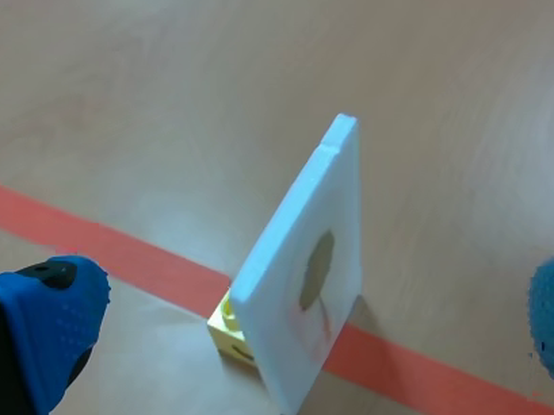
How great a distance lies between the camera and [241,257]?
0.679 feet

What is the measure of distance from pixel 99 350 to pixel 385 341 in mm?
102

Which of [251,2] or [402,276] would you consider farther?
[251,2]

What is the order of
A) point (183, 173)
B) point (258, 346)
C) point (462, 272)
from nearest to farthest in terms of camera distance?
1. point (258, 346)
2. point (462, 272)
3. point (183, 173)

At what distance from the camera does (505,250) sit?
199 millimetres

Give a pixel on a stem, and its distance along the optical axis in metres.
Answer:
[314, 271], 0.138 metres

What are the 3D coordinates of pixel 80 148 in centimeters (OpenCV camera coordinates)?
(-9.2, -2.8, 25.2)

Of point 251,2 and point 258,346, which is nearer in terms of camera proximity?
point 258,346

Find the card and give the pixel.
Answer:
(306,237)

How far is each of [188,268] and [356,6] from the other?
0.599ft

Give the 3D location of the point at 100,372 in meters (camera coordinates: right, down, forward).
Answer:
(-0.062, 0.058, 0.182)

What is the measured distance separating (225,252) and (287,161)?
0.05m

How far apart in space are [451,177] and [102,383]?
15.8 cm

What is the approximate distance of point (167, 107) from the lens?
0.865 feet

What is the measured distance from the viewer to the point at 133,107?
266 mm

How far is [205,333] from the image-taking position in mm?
188

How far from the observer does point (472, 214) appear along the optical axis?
0.21 metres

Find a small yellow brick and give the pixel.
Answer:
(229,326)

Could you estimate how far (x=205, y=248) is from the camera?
0.21 metres

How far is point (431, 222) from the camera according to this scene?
21.0 cm
